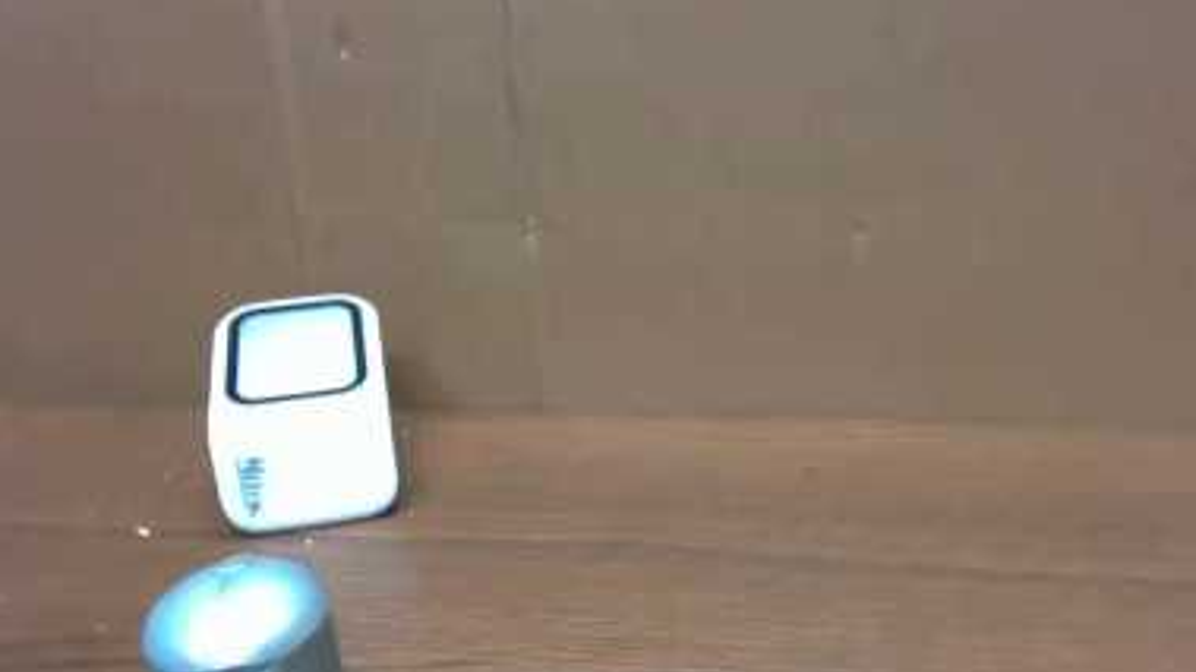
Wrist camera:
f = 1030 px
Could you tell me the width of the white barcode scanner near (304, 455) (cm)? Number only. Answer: 9
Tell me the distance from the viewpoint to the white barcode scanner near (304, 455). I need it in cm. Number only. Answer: 51
